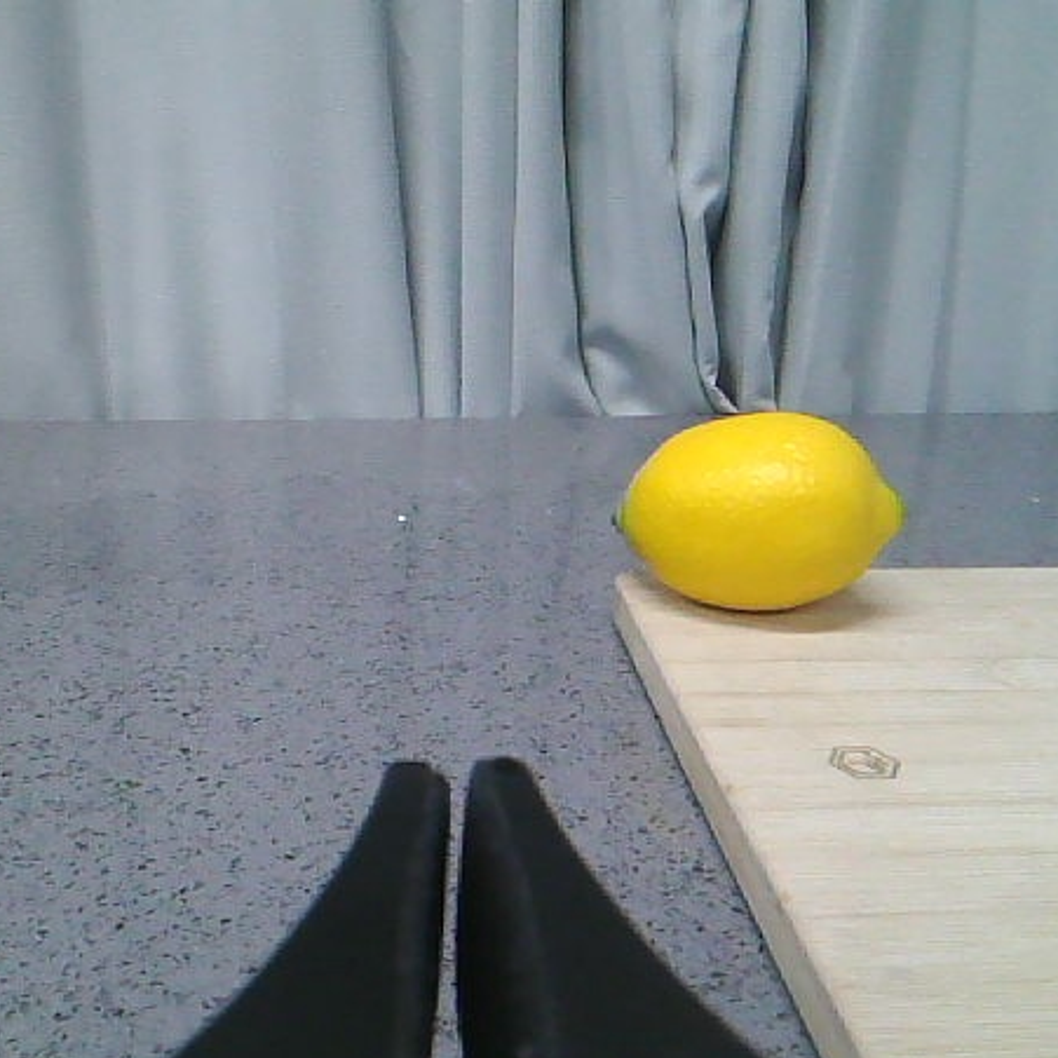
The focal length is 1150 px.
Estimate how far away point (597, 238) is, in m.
0.713
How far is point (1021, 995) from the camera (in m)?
0.222
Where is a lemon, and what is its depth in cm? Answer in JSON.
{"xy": [763, 510], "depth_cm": 36.2}
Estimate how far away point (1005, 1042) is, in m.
0.211
